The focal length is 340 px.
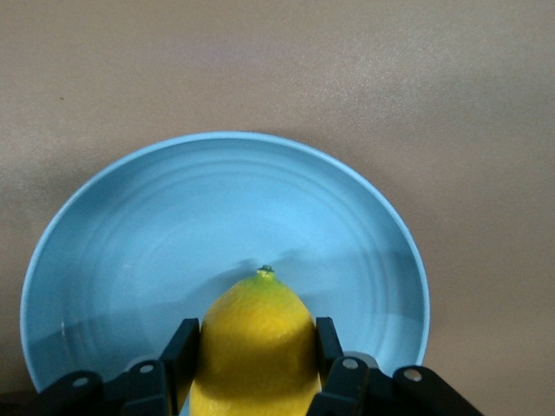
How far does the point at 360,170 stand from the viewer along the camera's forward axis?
0.566 ft

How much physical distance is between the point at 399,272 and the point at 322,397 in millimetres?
94

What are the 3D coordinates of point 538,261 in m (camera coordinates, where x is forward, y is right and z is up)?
(0.191, 0.149, -0.030)

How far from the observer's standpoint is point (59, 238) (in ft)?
0.470

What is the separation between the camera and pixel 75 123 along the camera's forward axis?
0.157 metres

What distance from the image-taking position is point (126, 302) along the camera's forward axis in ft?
0.545

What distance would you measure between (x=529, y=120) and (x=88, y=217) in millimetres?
221

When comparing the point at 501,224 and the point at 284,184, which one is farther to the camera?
the point at 501,224

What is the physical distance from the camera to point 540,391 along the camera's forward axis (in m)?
0.211

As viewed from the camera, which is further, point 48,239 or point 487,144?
point 487,144

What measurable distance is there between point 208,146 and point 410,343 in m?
0.141

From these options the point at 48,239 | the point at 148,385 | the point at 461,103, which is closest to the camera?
the point at 148,385

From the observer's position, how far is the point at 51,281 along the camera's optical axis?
148 millimetres

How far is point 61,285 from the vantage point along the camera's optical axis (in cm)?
15.1

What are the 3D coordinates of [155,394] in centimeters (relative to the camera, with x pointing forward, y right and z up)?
(9.5, -3.5, -5.3)

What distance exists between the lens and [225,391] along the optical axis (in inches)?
4.96

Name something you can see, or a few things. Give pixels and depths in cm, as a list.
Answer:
- blue plate (130, 243): 15.9 cm
- yellow lemon (256, 338): 13.0 cm

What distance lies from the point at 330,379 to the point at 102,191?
117mm
